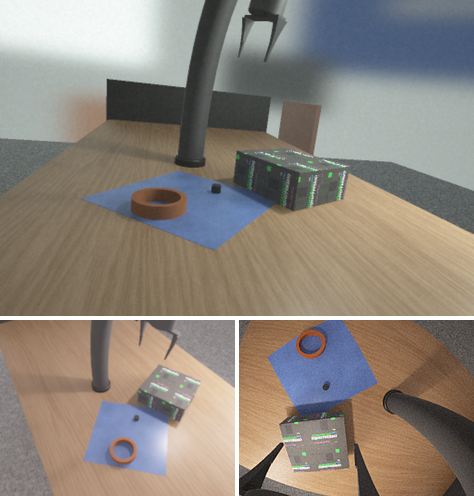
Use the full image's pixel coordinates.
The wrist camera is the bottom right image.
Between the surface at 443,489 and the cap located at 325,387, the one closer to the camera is the cap located at 325,387.
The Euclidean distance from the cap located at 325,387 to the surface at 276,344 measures 25 centimetres.
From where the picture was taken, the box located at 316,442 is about 36 centimetres away.
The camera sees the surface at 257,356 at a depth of 34 centimetres.
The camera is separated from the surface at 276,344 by 35 centimetres.
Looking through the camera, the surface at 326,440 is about 36 centimetres away.
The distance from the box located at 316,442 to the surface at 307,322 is 41 centimetres.
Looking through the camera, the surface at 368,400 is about 45 centimetres away.
